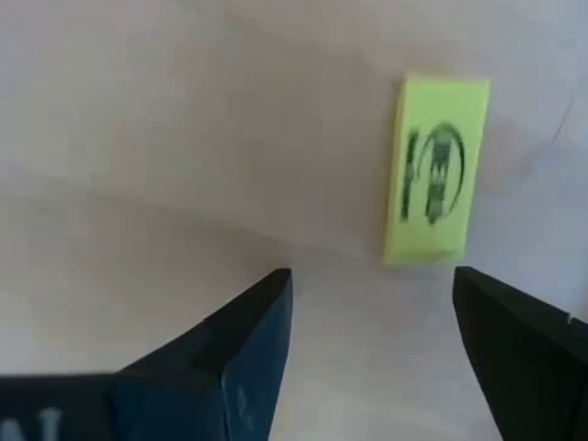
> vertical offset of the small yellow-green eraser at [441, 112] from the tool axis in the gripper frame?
up by 1.8 inches
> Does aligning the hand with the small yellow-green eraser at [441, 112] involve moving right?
yes
